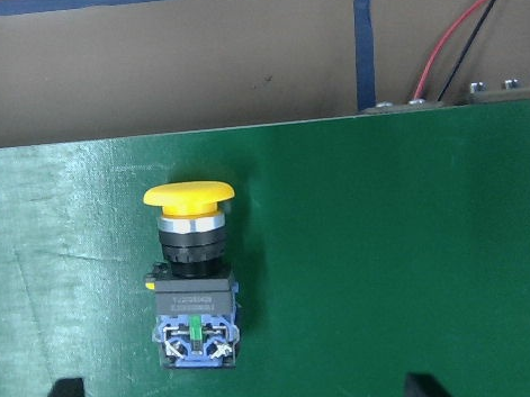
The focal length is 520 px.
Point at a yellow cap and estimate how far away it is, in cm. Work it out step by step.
Location: (196, 198)
Edge pixels: (143, 199), (226, 199)
Size in pixels = 226 − 143 = 83 px
True size ≈ 3.8 cm
Depth = focal length × true size ÷ size in pixels = 520 × 3.8 ÷ 83 = 23.8 cm
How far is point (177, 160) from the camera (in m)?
0.246
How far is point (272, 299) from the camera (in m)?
0.246
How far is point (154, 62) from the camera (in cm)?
31.3
